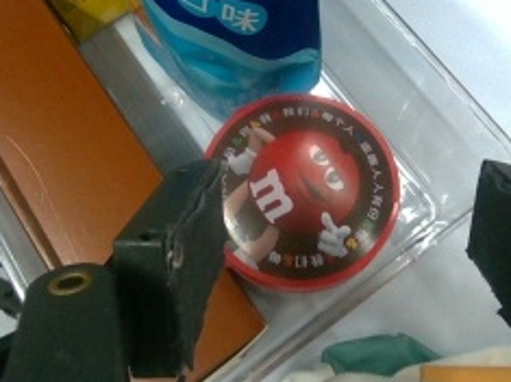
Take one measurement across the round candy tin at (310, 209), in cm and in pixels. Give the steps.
Physical span: about 6.5 cm
Endpoints: (289, 96), (325, 288)
Apparent span = sqrt((325 - 289)^2 + (288 - 96)^2) = 195 px
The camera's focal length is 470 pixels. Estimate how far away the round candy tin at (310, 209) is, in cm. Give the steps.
Depth = focal length * physical span / apparent span = 470 * 6.5 / 195 = 15.7 cm
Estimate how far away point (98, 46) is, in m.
0.248
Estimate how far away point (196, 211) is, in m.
0.081
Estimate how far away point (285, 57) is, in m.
0.158
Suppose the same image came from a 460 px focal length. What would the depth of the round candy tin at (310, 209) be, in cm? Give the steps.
Depth = focal length * physical span / apparent span = 460 * 6.5 / 195 = 15.3 cm
